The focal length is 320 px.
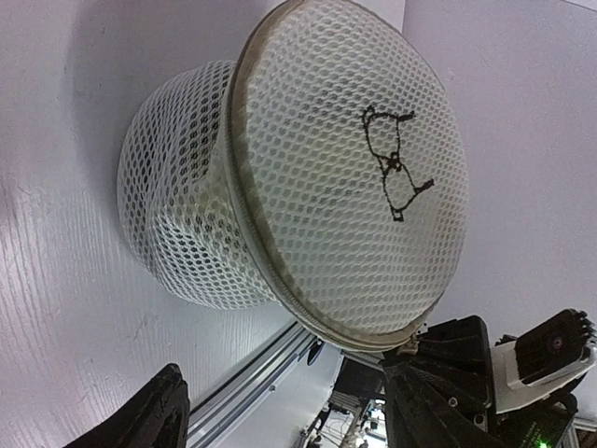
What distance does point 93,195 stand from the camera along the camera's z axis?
0.497 ft

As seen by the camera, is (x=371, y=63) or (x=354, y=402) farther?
(x=354, y=402)

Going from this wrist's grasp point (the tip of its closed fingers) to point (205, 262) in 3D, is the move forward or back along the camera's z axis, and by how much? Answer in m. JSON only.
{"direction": "forward", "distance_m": 0.053}

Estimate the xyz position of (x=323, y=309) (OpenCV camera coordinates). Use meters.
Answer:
(0.012, 0.034, 0.119)

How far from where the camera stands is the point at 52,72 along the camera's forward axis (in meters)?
0.110

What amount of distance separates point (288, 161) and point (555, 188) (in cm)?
74.8

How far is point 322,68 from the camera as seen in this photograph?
0.121 meters

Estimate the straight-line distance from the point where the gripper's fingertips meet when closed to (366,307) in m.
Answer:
0.053

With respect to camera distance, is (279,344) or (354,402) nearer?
(279,344)

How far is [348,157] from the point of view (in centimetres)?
12.8

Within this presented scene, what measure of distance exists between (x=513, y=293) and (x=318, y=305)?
30.15 inches

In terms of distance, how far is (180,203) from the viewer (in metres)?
0.134

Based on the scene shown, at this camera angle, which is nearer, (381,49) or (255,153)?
(255,153)

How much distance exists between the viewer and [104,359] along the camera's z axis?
7.02 inches

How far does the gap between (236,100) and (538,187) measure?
75.0 centimetres

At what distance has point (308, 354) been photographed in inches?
22.96

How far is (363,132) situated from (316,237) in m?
0.051

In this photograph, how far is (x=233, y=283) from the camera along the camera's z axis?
0.506 ft

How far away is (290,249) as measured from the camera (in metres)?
0.113

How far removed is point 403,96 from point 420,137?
0.078 feet

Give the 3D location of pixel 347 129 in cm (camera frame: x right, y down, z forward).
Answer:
(2.4, -3.7, 12.8)

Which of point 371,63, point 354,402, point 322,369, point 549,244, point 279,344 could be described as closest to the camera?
point 371,63

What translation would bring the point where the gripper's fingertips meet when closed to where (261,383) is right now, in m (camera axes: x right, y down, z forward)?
(-0.040, 0.177, 0.314)

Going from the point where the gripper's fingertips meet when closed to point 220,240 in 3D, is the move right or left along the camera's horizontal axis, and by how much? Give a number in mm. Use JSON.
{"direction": "left", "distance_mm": 29}

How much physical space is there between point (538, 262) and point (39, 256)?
86.5 cm

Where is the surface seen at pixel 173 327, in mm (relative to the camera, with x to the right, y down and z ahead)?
(-95, 88, 239)

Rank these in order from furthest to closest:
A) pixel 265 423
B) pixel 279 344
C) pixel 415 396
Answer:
pixel 265 423, pixel 279 344, pixel 415 396
